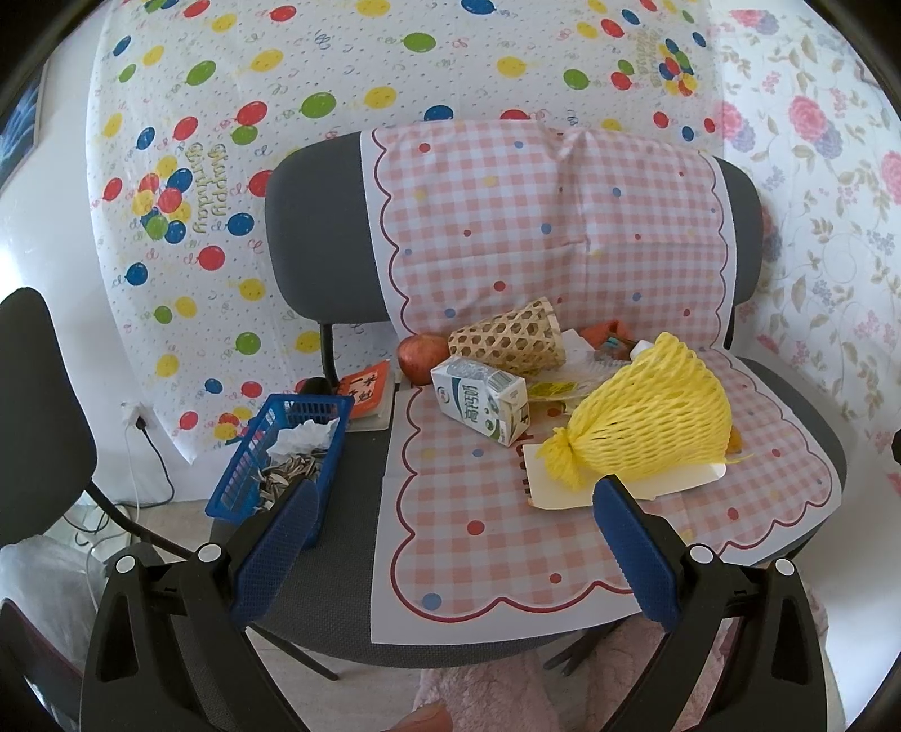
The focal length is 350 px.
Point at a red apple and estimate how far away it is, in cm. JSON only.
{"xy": [420, 352], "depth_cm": 46.0}
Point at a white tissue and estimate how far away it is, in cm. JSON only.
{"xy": [311, 436], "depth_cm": 34.7}
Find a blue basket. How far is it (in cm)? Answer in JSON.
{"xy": [236, 496], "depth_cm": 26.5}
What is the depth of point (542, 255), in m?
0.420
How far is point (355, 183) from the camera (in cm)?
39.4
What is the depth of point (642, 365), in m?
0.209
